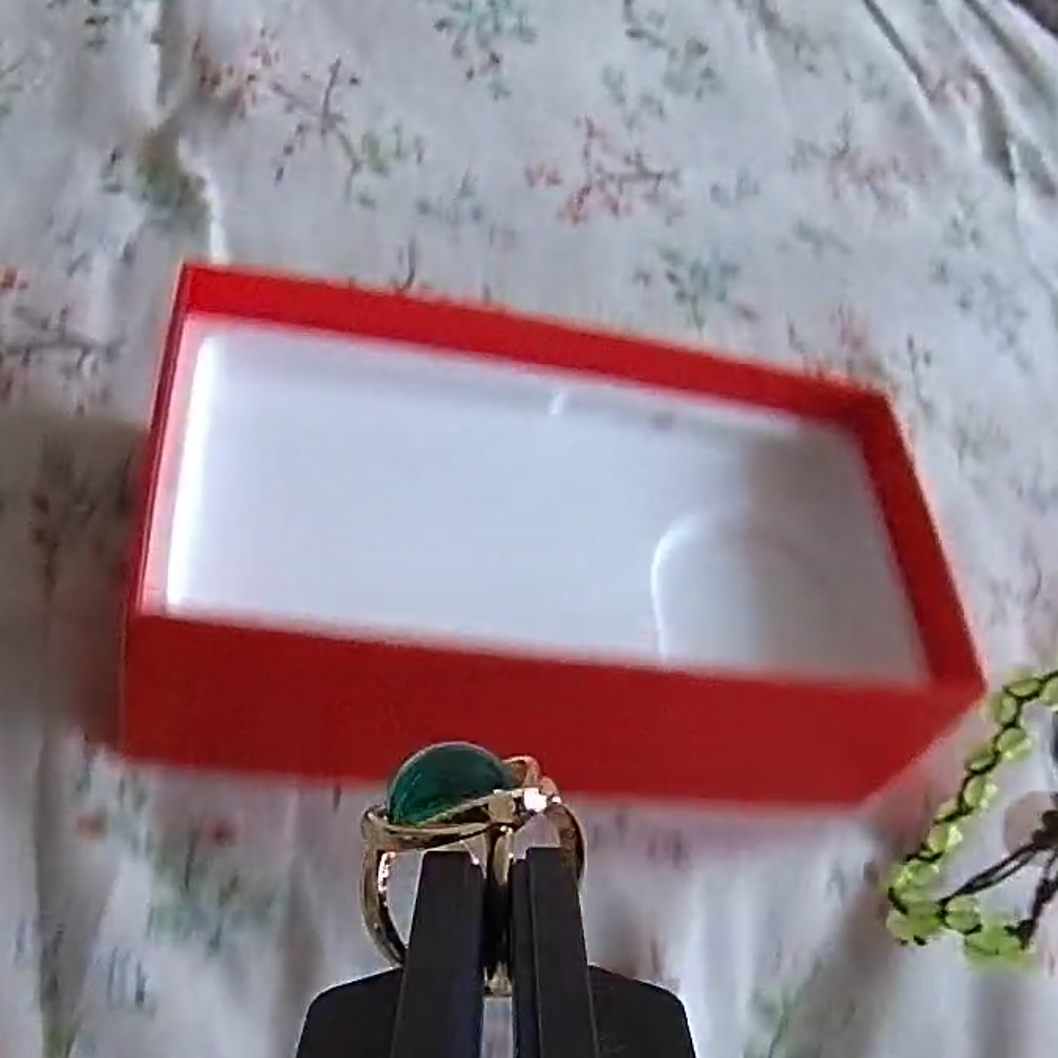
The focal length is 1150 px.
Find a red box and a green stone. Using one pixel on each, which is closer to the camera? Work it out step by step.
Red box: pixel (375, 477), depth ≈ 25.0 cm
Green stone: pixel (446, 774), depth ≈ 13.2 cm
Depths: 13.2 < 25.0
Closer: green stone
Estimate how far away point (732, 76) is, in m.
0.43
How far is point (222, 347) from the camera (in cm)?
25.0
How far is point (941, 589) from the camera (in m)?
0.26
